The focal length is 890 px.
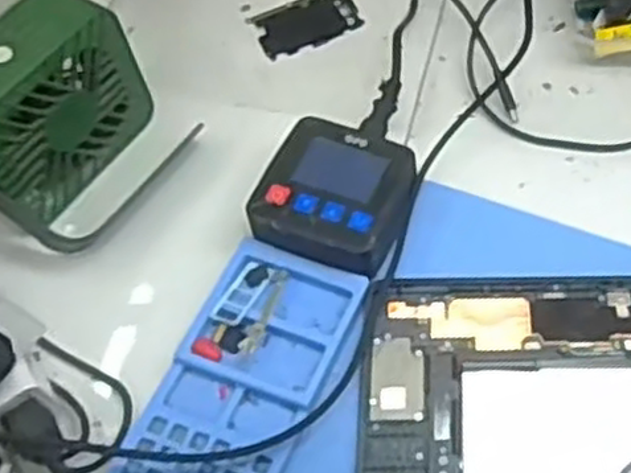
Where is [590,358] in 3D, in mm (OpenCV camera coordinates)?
(134, 60, 424)

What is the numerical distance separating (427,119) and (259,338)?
0.529 ft

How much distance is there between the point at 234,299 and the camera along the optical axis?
0.46 metres

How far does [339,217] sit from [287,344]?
0.07 metres

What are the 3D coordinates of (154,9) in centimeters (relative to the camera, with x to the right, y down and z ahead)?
(-9.8, -14.4, 58.2)

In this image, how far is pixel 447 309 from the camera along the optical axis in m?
0.45

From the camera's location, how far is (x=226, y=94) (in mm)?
540

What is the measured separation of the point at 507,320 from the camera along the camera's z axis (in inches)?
17.26

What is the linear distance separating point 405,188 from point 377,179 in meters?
0.02

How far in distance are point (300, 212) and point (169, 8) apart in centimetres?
20.1

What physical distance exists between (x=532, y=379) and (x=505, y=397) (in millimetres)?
16

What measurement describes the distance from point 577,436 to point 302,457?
12.5cm

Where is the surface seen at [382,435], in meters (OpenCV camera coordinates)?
(0.033, 0.090, 0.420)

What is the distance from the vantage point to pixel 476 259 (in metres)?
0.46

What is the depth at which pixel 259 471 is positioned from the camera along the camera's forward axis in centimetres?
42.2

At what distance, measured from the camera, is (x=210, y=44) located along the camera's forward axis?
1.842 feet

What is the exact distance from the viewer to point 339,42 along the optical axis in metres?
0.56

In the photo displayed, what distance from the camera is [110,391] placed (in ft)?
1.52
